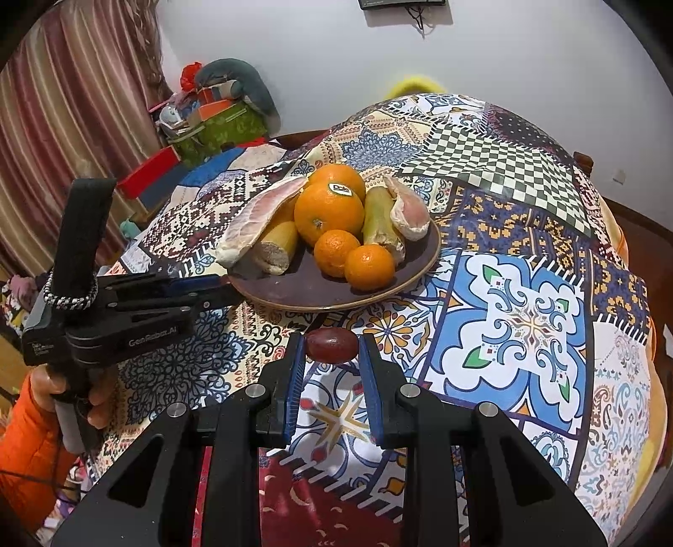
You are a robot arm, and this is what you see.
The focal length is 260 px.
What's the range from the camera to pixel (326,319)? 18.8 centimetres
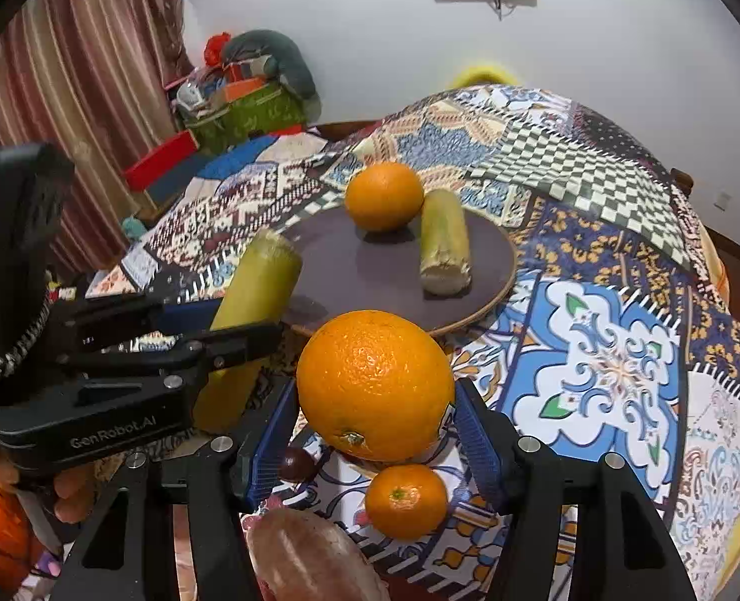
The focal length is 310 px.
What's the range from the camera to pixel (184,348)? 10.5 centimetres
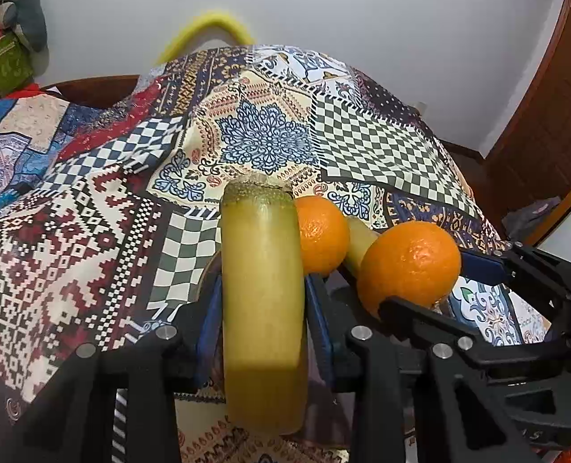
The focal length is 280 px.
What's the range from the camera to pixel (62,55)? 79.7 centimetres
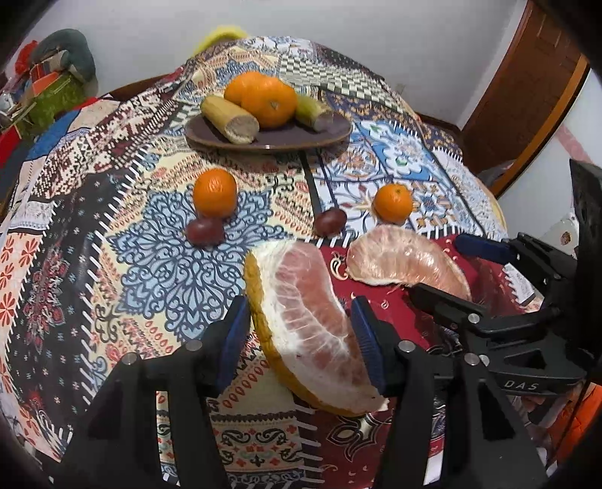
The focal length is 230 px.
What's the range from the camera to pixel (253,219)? 17.4 centimetres
